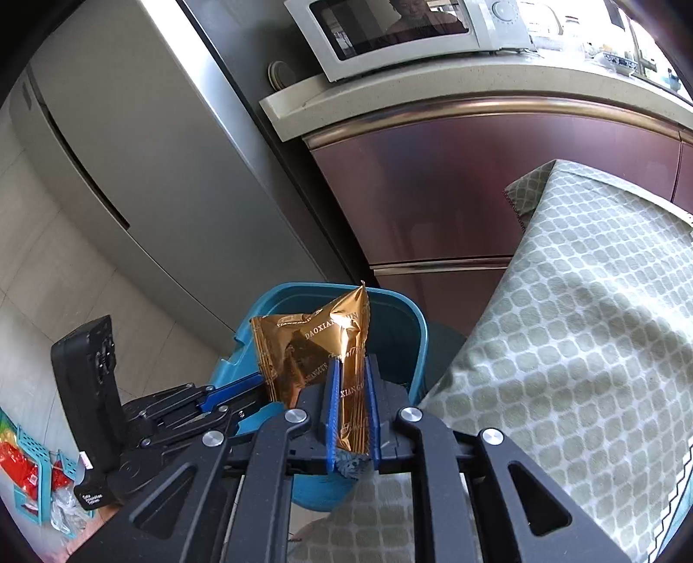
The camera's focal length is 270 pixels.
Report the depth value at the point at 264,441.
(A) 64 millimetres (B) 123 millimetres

(A) 64 millimetres

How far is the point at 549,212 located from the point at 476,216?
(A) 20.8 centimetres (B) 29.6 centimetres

(B) 29.6 centimetres

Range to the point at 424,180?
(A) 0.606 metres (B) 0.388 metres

(B) 0.388 metres

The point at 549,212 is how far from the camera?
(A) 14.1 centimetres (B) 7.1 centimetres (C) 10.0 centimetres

(A) 14.1 centimetres

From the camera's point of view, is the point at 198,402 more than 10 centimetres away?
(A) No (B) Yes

(B) Yes

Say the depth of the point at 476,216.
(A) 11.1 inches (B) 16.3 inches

(B) 16.3 inches

